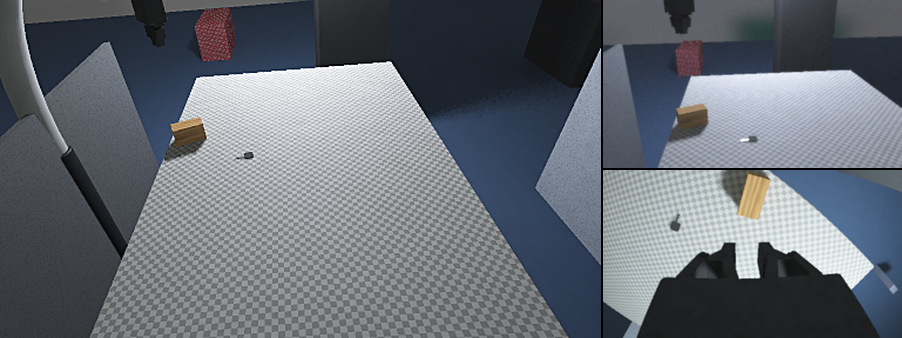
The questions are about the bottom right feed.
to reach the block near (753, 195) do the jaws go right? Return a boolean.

true

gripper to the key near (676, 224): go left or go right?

left

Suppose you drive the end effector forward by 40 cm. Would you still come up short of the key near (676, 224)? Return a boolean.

false

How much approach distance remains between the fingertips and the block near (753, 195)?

0.229 m

